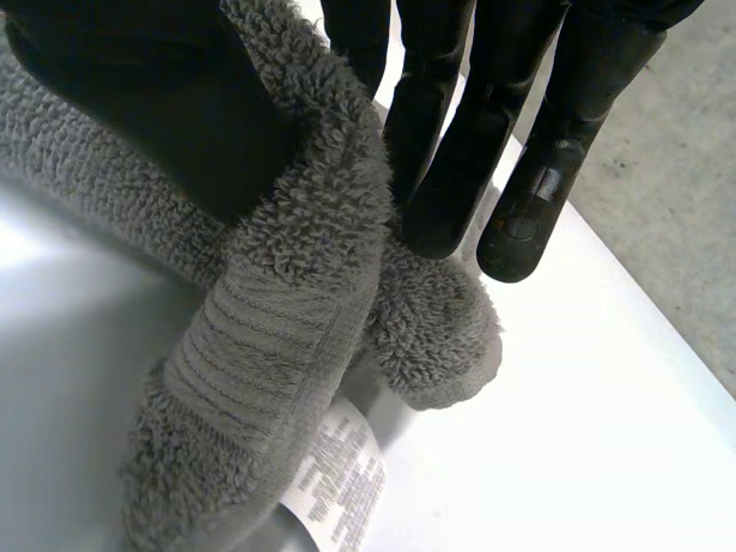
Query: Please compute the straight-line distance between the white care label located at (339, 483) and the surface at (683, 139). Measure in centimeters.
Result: 60
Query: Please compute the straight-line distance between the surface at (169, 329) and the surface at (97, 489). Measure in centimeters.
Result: 5
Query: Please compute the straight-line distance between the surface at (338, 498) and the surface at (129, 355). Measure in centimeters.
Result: 8
